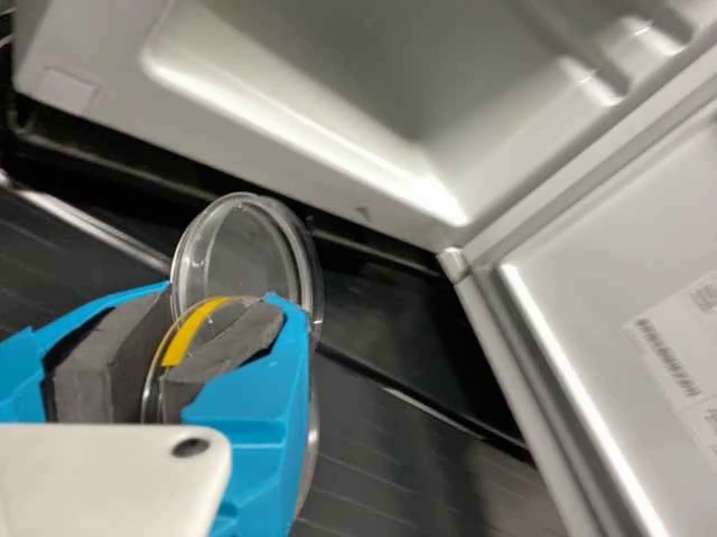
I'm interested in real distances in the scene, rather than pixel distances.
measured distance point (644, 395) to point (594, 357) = 3.6cm
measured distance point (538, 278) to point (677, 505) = 15.8cm
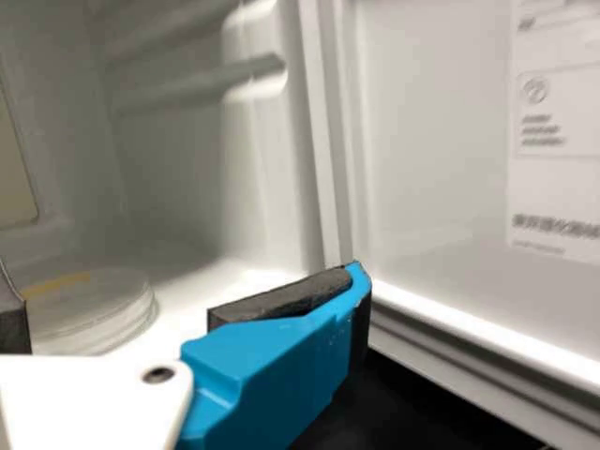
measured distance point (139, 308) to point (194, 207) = 11.2cm
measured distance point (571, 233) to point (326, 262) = 15.1cm
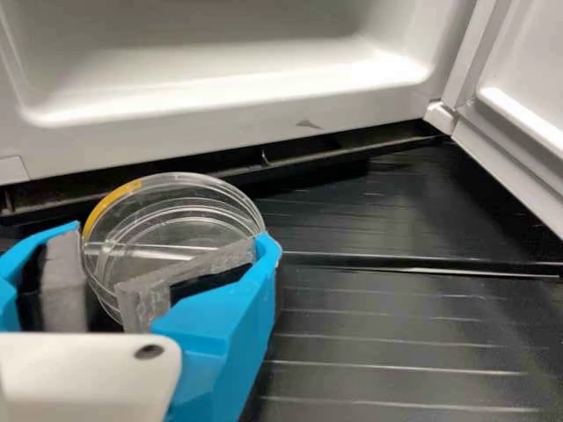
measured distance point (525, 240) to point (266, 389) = 20.7cm
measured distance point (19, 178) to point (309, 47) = 25.0cm
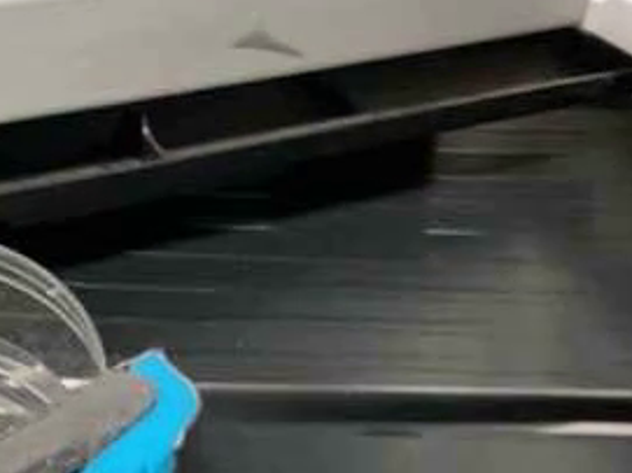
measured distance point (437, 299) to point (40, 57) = 12.0cm
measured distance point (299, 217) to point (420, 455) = 9.5cm
